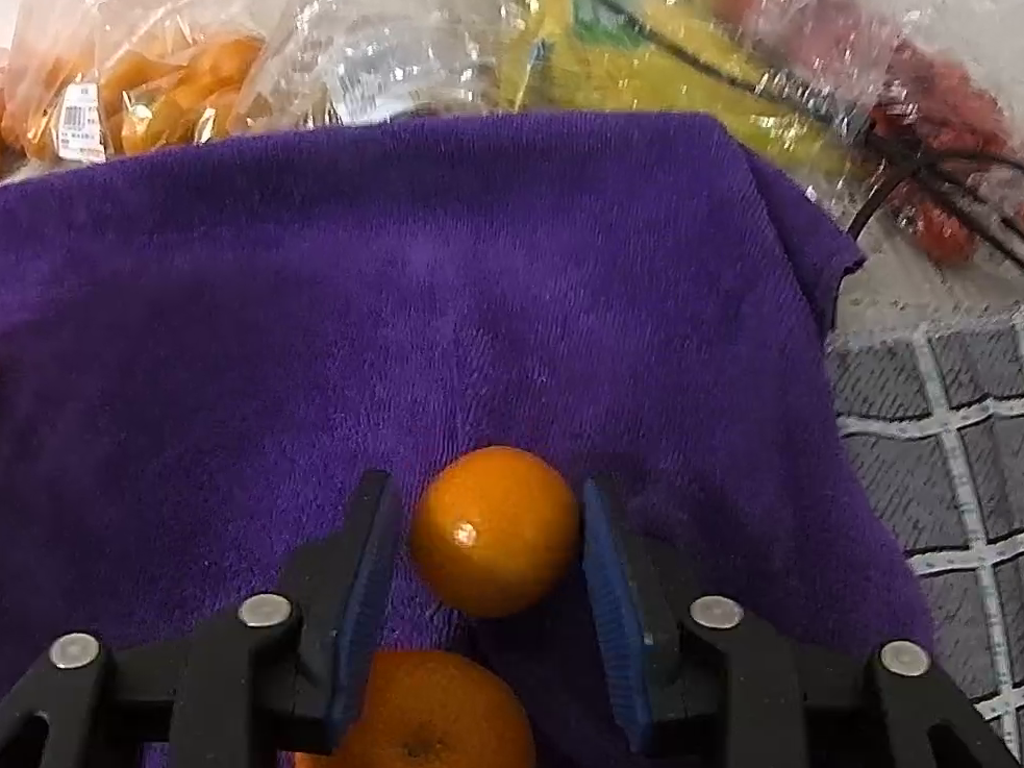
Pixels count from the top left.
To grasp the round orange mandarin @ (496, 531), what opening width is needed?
about 3.1 cm
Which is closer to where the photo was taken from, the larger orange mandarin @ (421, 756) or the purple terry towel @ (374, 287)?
the larger orange mandarin
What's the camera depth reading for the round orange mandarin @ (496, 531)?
about 10.3 cm
